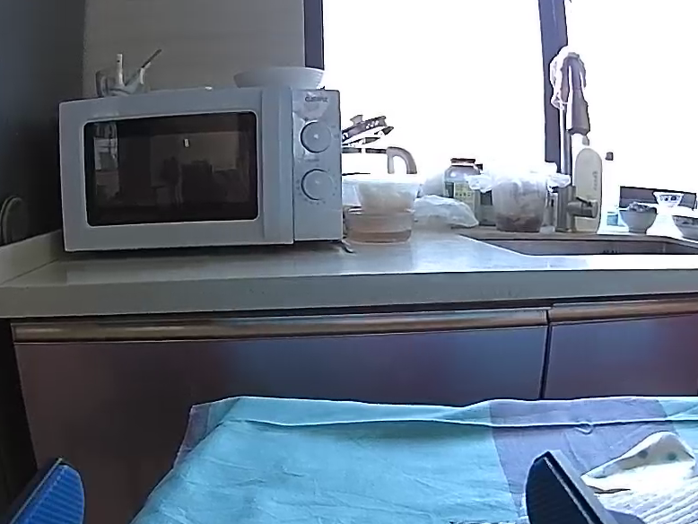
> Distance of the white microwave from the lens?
Depth: 81.2 centimetres.
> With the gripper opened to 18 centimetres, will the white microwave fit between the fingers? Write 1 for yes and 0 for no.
0
